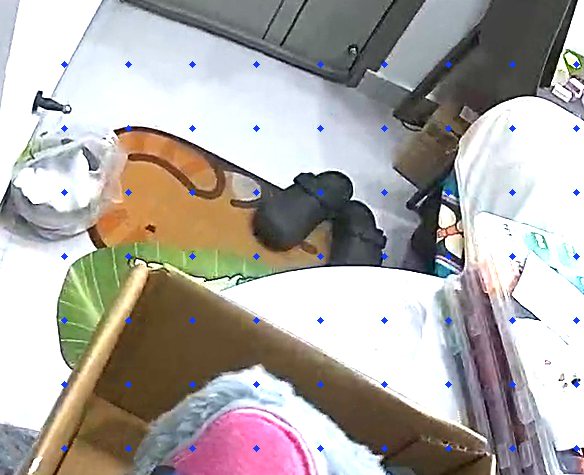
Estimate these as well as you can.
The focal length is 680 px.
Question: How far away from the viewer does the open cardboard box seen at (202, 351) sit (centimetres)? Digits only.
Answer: 25.3

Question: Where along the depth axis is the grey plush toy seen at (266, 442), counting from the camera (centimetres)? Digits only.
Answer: 13.8

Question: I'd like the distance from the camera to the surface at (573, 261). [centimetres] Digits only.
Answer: 45.2

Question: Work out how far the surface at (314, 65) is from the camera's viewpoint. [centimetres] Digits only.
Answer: 191.6

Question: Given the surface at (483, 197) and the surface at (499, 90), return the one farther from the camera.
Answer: surface at (499, 90)

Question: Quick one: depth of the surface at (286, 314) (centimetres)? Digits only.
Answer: 38.8

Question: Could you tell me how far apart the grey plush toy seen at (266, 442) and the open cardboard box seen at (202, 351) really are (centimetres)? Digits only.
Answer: 11.8

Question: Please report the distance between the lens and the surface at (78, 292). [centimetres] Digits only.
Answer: 114.7

